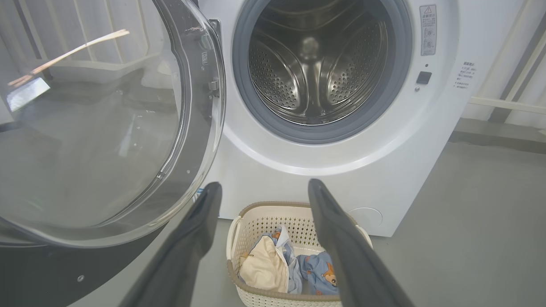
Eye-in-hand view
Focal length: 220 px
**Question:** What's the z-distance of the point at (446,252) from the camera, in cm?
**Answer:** around 60.2 cm

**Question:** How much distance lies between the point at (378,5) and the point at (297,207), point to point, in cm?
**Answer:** around 44.2 cm

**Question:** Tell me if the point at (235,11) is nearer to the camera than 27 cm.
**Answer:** no

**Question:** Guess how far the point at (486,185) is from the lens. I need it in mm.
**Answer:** around 878 mm

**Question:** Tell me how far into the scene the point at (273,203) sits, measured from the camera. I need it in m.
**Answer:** around 0.555 m

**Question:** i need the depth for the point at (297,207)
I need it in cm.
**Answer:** around 55.6 cm

